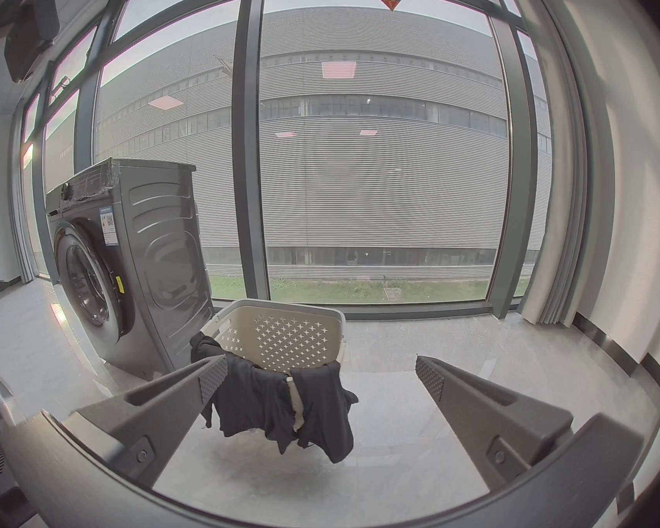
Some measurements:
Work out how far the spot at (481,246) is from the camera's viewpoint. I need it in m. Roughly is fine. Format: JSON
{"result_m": 1.05}

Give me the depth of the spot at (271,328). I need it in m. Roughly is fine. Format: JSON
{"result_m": 0.66}

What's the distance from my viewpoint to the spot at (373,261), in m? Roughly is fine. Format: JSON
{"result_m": 1.08}

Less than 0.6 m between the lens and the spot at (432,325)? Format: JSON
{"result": false}

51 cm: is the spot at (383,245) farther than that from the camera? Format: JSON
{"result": true}

